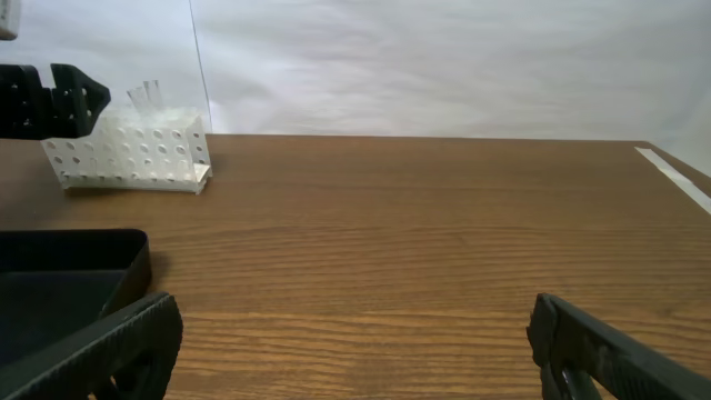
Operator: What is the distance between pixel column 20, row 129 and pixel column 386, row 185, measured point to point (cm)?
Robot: Roughly 39.2 cm.
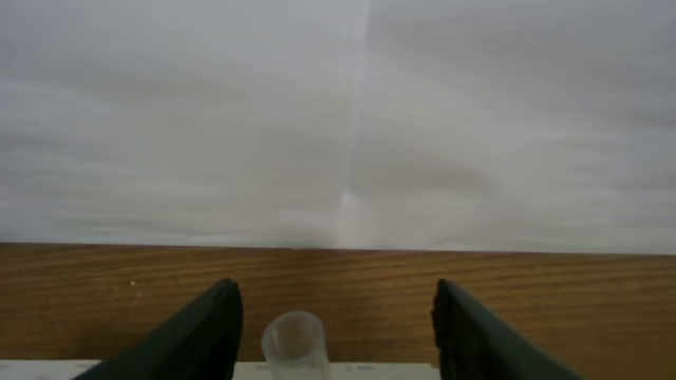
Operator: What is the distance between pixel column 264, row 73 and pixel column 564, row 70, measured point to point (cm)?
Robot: Roughly 18.3 cm.
